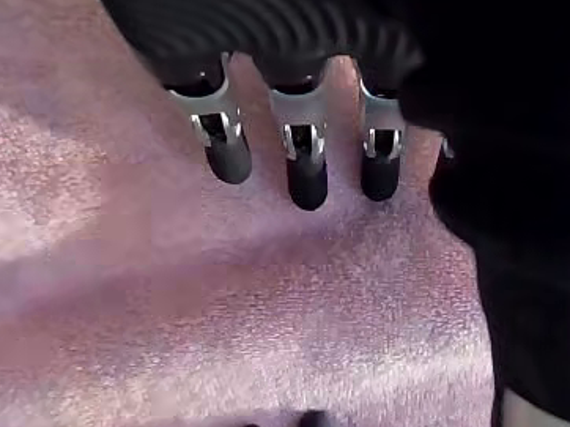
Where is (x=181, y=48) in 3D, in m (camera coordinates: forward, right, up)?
(0.099, -0.019, 0.031)

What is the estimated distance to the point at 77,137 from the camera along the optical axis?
0.191 meters

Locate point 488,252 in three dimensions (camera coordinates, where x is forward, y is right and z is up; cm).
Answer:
(6.6, 3.0, -0.6)

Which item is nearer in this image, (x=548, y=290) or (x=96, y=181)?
(x=548, y=290)

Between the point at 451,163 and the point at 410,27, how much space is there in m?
0.020

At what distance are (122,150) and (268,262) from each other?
6.6cm

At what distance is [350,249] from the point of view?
0.605 ft

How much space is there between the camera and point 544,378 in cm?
6.2

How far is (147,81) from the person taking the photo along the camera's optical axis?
0.188m

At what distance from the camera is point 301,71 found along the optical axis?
117 millimetres

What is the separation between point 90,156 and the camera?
0.192 m

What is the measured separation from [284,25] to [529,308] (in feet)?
0.204

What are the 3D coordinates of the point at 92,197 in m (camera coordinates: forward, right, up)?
(0.193, -0.070, 0.005)

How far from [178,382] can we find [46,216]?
0.079 meters

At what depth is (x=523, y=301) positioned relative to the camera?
0.061 meters

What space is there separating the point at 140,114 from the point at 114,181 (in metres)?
0.027

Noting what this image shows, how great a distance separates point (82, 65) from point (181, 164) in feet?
0.152

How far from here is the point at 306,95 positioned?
0.134 metres

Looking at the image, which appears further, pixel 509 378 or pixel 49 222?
pixel 49 222

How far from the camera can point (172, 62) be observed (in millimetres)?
106
